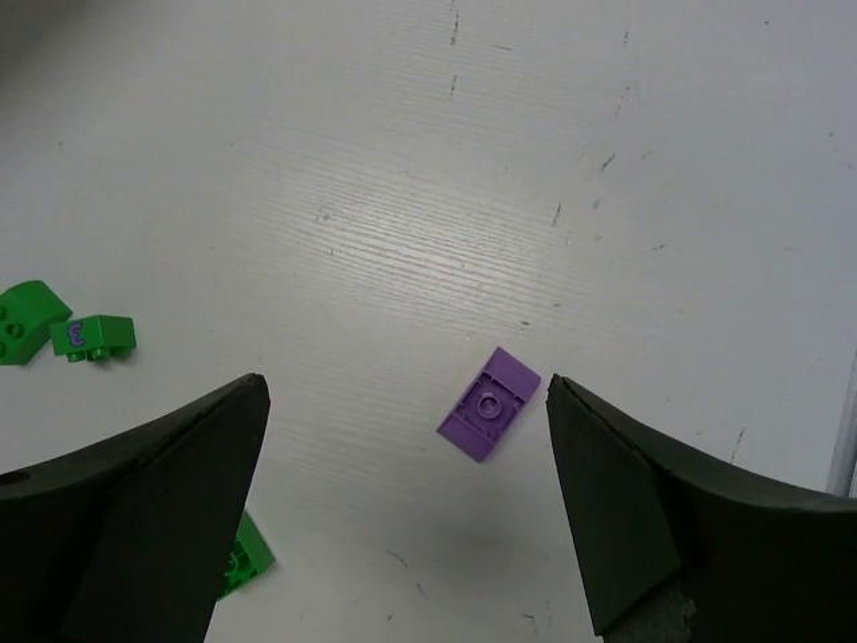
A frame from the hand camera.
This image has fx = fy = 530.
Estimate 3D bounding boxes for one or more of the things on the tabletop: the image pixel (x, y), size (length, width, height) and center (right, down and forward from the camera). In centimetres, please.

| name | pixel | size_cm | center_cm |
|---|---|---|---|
| purple toy brick | [488, 407] | [6.1, 3.1, 2.0] | [3.5, 4.9, 30.6] |
| green toy brick | [98, 338] | [3.4, 2.5, 3.1] | [-20.3, 1.2, 31.9] |

